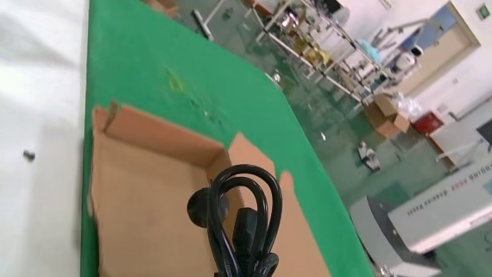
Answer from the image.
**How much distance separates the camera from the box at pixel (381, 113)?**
I'd estimate 513 centimetres.

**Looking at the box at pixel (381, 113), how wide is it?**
Just about 38 centimetres.

